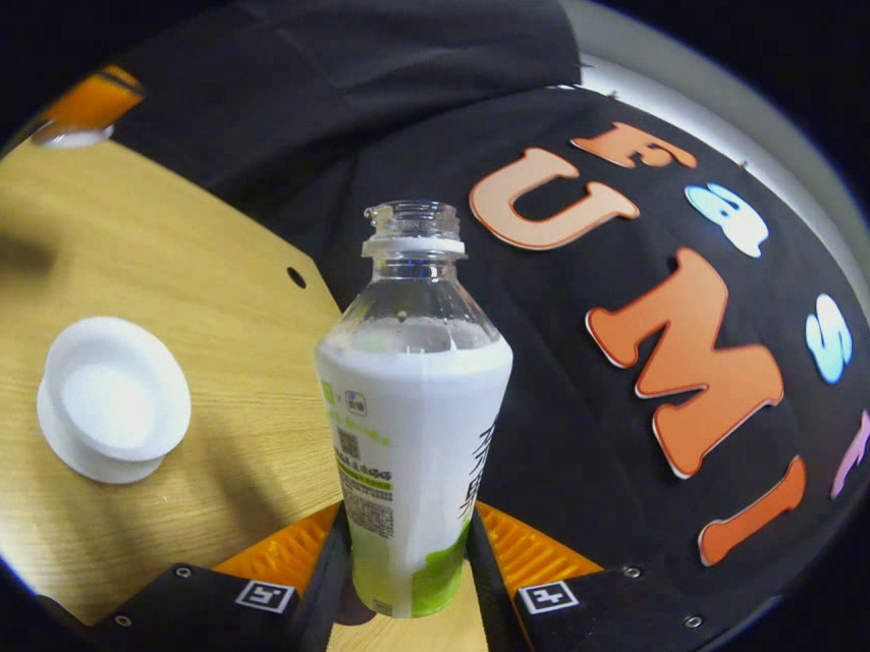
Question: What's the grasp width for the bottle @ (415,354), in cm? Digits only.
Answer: 5.2

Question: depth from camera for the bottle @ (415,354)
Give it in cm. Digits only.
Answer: 8.1

